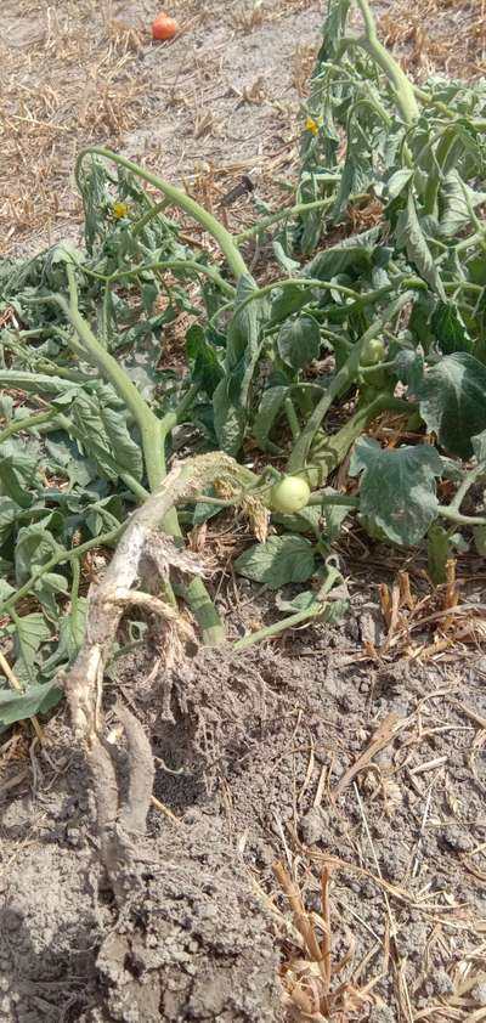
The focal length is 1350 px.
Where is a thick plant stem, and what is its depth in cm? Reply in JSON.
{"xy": [152, 452], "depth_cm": 93.2}
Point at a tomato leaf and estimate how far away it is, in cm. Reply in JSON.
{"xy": [397, 489], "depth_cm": 83.5}
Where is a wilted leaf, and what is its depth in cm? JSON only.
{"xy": [418, 246], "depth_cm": 83.8}
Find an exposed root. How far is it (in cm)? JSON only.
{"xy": [97, 646], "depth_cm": 72.7}
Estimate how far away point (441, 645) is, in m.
0.861
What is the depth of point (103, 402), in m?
0.943
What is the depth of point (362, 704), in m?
0.849
